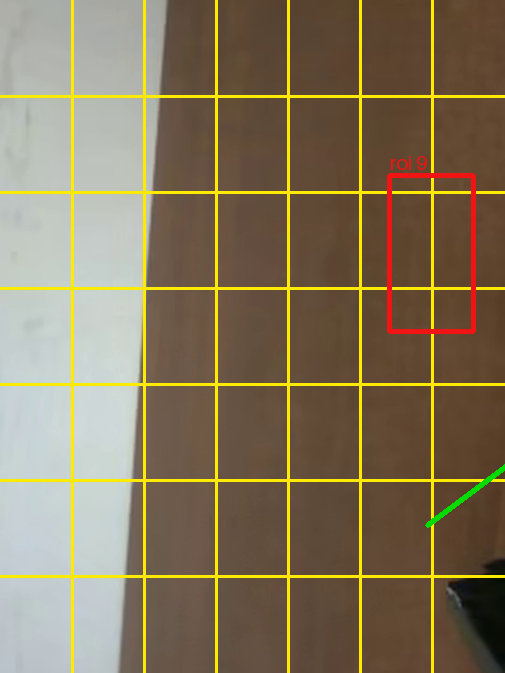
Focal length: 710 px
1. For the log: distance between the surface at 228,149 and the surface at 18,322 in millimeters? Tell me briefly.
roughly 224 millimeters
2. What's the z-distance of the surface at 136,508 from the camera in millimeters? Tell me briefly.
Close to 636 millimeters.
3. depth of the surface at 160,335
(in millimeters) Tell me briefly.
Approximately 597 millimeters.
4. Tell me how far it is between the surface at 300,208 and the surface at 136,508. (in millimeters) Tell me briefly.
They're about 334 millimeters apart.
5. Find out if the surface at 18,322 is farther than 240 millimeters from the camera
Yes
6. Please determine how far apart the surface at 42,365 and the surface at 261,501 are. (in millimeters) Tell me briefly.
roughly 231 millimeters
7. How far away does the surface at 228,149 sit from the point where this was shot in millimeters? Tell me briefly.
Roughly 498 millimeters.
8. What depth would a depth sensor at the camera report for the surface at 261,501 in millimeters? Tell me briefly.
I'd estimate 466 millimeters.
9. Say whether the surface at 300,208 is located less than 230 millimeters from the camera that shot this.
No
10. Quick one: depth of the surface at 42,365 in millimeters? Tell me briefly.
Depth: 589 millimeters.
